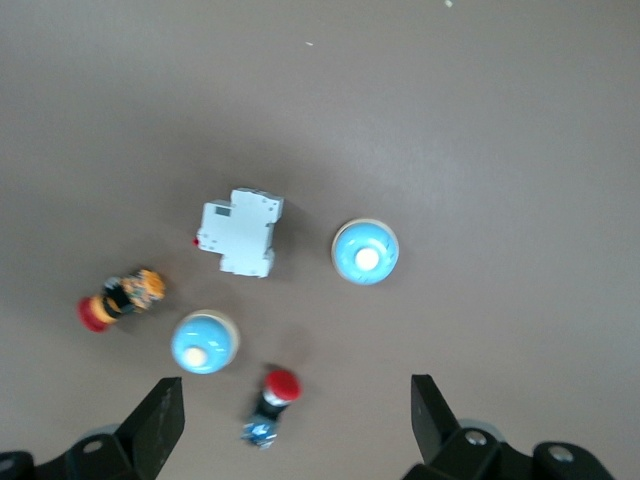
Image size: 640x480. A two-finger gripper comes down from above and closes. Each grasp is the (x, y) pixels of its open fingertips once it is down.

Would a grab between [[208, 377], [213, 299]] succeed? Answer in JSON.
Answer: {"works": true}

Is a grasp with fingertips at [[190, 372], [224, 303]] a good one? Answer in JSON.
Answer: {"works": true}

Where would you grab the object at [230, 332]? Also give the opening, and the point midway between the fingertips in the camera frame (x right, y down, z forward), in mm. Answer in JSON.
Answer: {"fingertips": [[175, 316], [242, 361]], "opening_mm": 83, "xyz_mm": [-118, 101, 400]}

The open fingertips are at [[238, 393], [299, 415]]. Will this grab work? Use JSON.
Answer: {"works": true}

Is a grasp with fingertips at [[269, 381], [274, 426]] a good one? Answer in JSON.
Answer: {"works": false, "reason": "too_narrow"}

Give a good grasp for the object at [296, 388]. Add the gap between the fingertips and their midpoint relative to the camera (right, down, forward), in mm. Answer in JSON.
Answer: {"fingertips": [[250, 391], [292, 412]], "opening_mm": 51, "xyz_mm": [-54, 172, 414]}

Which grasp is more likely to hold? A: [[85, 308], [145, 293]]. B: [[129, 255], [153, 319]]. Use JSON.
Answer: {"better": "B", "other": "finger_hits_object"}

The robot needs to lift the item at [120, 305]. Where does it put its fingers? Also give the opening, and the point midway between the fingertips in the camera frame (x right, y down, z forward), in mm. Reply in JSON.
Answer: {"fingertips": [[111, 268], [142, 317]], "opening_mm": 59, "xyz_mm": [-201, 53, 396]}

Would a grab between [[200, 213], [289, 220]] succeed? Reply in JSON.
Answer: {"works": true}

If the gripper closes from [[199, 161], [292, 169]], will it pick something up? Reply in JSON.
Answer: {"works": false, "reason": "misses"}

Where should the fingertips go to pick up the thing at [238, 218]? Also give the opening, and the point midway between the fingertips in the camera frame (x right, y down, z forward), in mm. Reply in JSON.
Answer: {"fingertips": [[198, 216], [289, 223]], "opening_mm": 88, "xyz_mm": [-76, -21, 376]}

